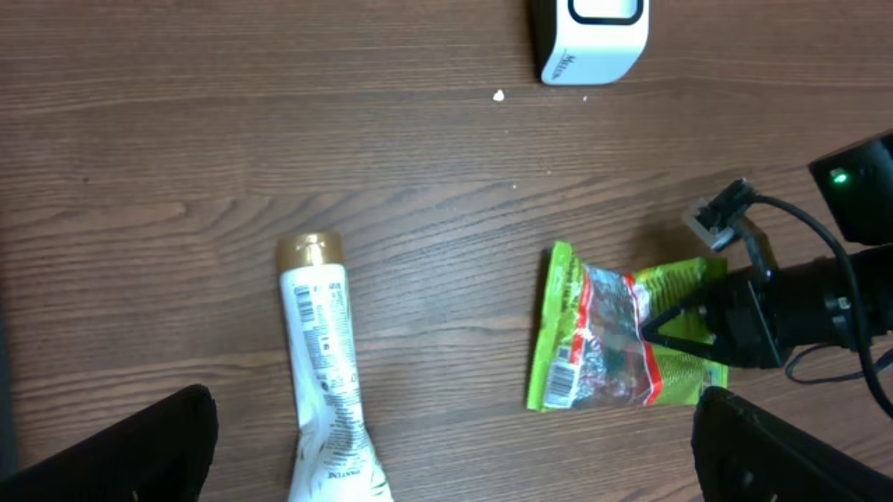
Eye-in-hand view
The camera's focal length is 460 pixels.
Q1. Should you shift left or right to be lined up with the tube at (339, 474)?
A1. Left

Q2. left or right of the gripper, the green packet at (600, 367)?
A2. Right

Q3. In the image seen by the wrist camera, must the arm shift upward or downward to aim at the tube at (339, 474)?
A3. Down

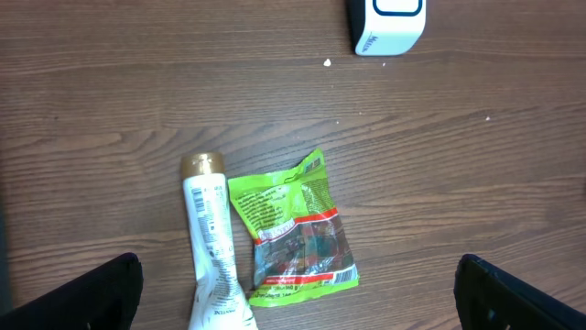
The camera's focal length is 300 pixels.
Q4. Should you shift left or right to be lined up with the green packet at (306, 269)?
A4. Right

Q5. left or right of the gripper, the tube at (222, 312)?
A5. Left

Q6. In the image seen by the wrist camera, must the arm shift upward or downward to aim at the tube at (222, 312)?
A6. Down

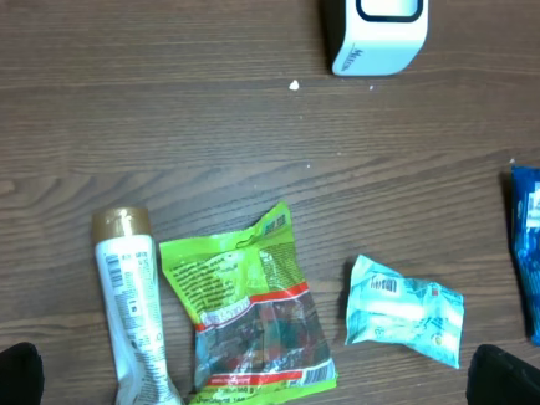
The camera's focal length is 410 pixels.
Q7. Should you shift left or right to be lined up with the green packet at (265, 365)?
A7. Right

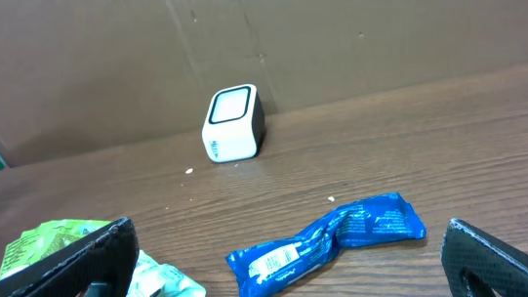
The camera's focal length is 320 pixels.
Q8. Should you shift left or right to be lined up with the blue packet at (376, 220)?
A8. Right

